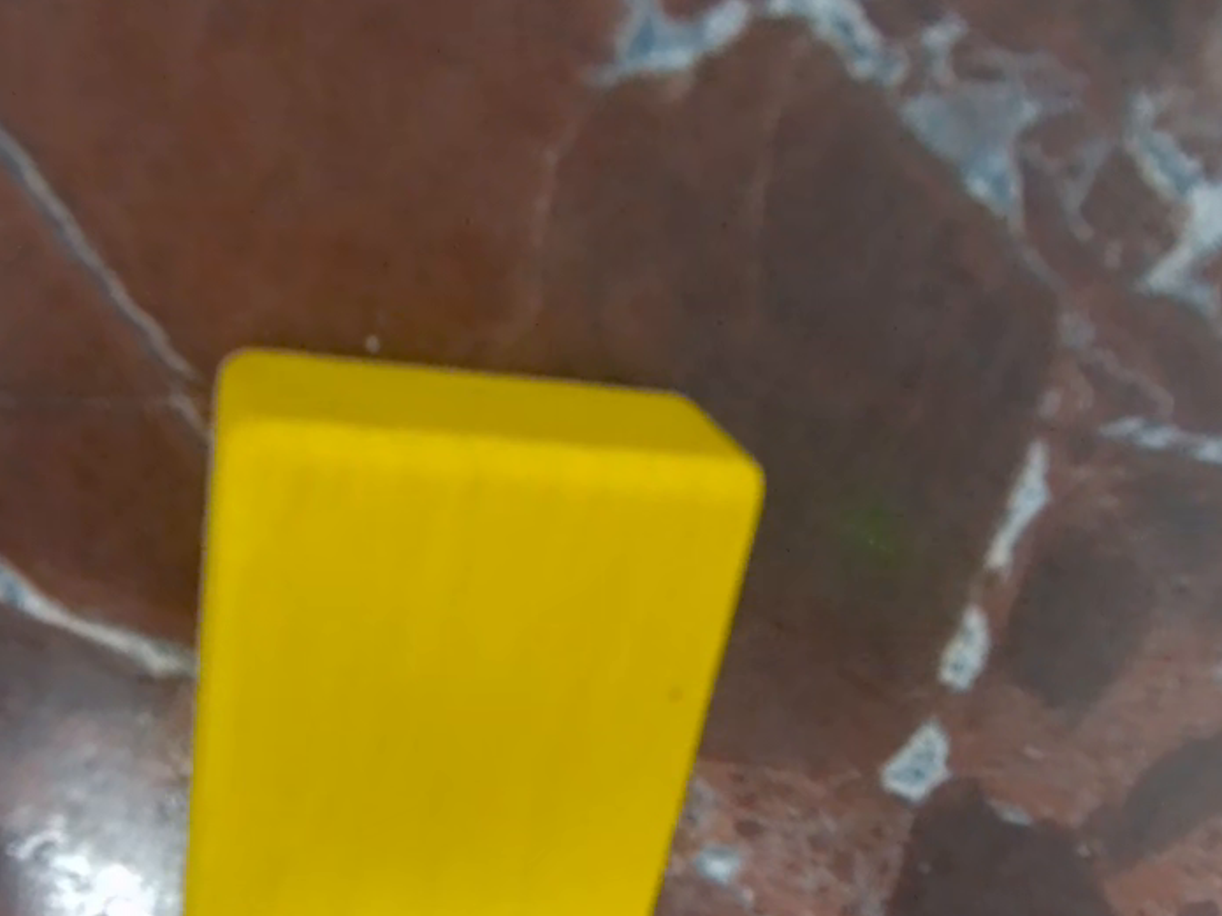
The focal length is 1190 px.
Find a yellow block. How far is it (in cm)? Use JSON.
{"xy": [468, 538], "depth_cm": 6.1}
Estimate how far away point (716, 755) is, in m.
0.089
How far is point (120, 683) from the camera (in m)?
0.076
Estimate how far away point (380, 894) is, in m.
0.069
